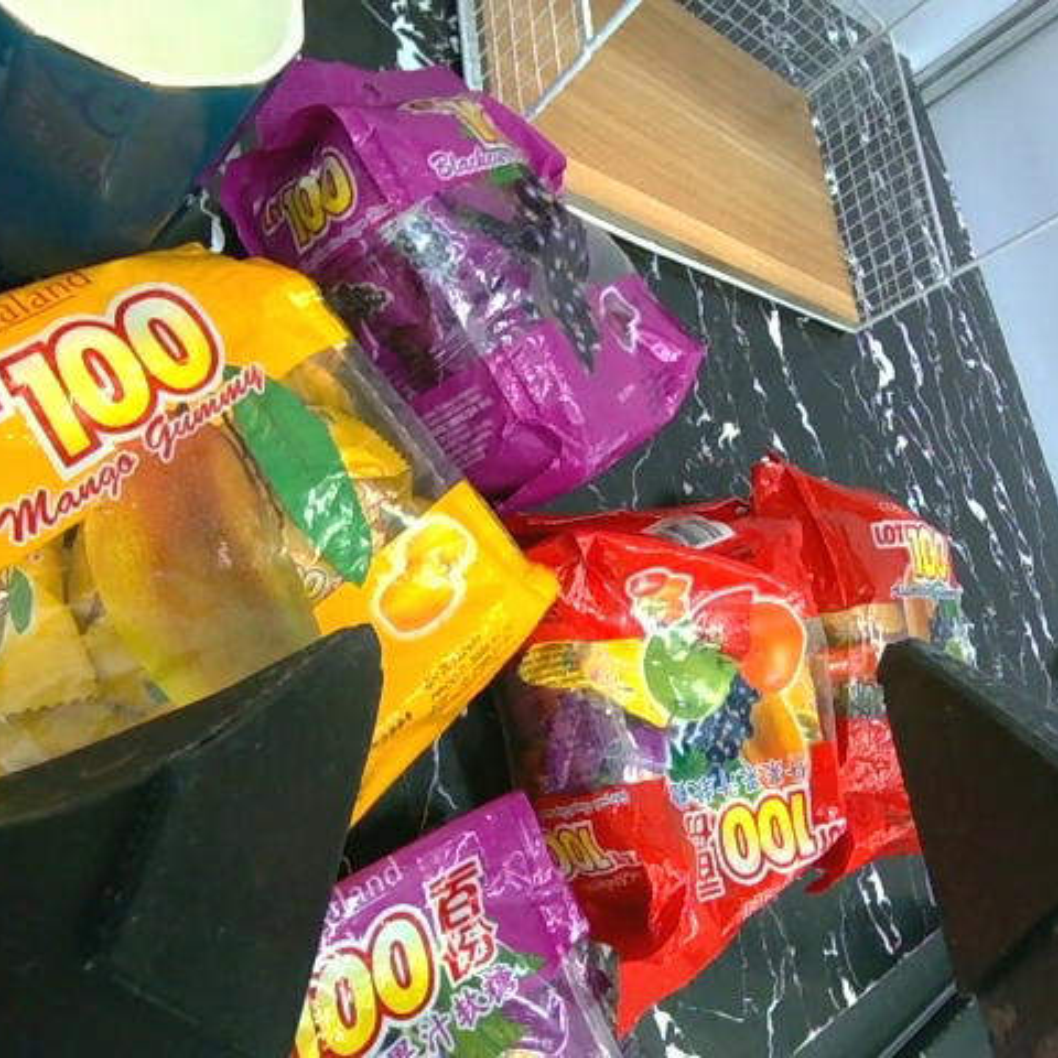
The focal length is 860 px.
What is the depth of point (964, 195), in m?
0.871
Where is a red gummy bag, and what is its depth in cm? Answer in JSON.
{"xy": [666, 704], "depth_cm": 30.2}
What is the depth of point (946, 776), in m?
0.120
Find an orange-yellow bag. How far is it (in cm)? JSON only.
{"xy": [190, 486], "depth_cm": 20.7}
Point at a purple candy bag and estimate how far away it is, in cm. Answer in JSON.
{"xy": [455, 946], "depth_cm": 23.3}
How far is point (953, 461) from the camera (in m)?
0.650
